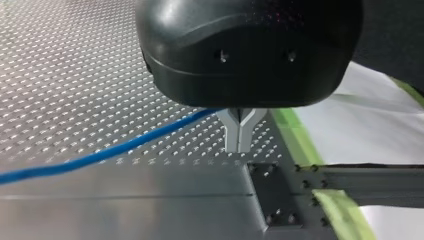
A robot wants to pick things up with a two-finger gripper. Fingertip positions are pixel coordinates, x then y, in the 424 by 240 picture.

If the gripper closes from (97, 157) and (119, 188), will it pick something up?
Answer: No

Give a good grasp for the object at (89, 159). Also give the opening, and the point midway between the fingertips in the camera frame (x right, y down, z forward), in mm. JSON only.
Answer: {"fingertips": [[142, 133], [156, 149]], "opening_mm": 35, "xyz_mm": [-91, 16, 419]}

